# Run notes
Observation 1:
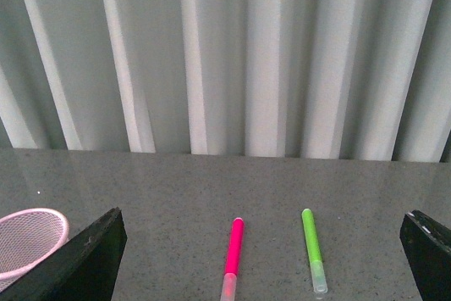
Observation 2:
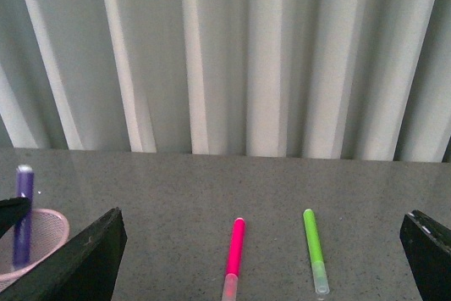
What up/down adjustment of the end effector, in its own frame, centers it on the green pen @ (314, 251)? Down 26.1cm
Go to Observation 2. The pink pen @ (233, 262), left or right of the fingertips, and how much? Left 0.4cm
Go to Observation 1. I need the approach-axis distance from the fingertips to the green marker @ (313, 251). 22.6cm
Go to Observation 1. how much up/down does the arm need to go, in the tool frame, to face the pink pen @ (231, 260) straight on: Down 26.2cm
